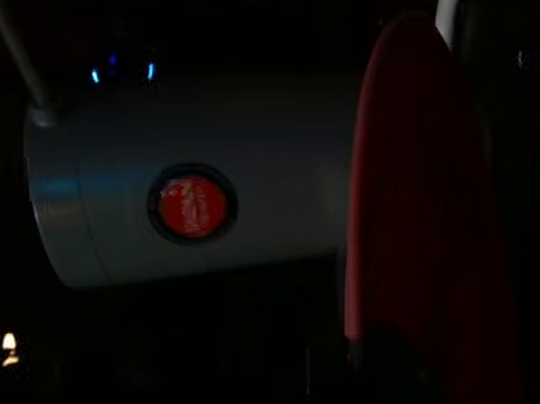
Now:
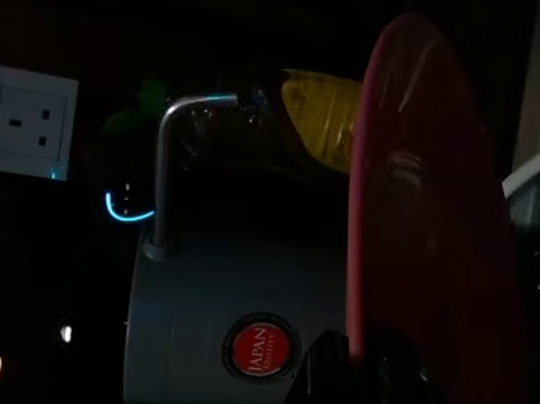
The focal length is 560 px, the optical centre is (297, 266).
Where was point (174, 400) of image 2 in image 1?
[122, 278]
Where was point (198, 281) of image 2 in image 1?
[97, 142]
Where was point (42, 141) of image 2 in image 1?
out of view
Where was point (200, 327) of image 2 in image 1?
[115, 194]
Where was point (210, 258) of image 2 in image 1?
[106, 111]
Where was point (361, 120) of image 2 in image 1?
moved
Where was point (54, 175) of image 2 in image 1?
out of view
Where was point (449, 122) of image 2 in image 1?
out of view
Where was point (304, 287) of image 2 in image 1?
[223, 124]
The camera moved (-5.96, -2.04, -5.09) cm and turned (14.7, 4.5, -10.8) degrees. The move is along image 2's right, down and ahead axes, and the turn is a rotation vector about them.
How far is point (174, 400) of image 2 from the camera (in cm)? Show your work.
In image 1: (122, 278)
Lens distortion: small
With the camera's turn undone = (122, 278) rotated by (-14.7, -4.5, 10.8) degrees = (53, 387)
Disparity in x = 53 - 174 = -121 px
Pixels from centre = 53 - 297 = -244 px
Depth = (focal length * move right - pixels from centre * move ahead) / disparity = (560 * (-5.96) - (-244) * (-5.09)) / (-121) = (-3337.6 - 1241.96) / (-121) = -4579.56 / (-121) = 37.8 cm
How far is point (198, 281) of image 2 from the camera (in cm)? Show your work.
In image 1: (97, 142)
Lens distortion: small
With the camera's turn undone = (97, 142) rotated by (-14.7, -4.5, 10.8) degrees = (67, 246)
Disparity in x = 67 - 198 = -131 px
Pixels from centre = 67 - 297 = -230 px
Depth = (focal length * move right - pixels from centre * move ahead) / disparity = (560 * (-5.96) - (-230) * (-5.09)) / (-131) = (-3337.6 - 1170.7) / (-131) = -4508.3 / (-131) = 34.4 cm
